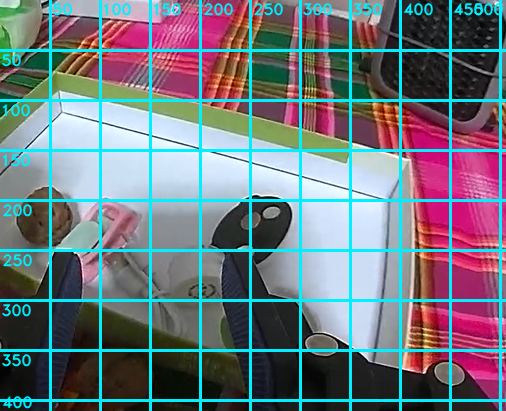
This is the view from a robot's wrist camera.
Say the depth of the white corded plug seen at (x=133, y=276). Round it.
about 21 centimeters
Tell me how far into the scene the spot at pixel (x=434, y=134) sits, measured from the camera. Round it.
about 35 centimeters
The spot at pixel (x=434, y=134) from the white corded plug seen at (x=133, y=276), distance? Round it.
about 27 centimeters
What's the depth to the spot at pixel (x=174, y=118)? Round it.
about 27 centimeters
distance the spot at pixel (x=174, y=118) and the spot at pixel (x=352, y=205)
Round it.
about 13 centimeters
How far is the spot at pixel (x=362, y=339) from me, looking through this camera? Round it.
about 21 centimeters
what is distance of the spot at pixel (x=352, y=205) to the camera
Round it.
about 27 centimeters
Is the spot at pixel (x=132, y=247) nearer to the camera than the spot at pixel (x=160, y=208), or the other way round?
the spot at pixel (x=132, y=247)
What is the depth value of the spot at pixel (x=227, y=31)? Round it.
about 43 centimeters
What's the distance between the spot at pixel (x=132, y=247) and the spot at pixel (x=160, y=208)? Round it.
about 4 centimeters
